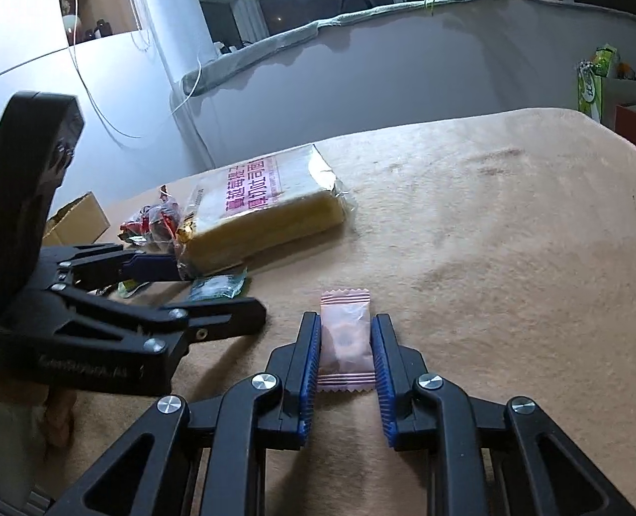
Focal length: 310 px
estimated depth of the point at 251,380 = 8.2 centimeters
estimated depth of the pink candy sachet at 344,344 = 12.5 centimeters
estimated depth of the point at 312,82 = 68.5 centimeters
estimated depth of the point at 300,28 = 59.8 centimeters
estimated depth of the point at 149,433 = 5.7 centimeters
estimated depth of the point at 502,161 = 20.8 centimeters
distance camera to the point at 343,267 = 16.9 centimeters
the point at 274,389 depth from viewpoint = 7.8 centimeters
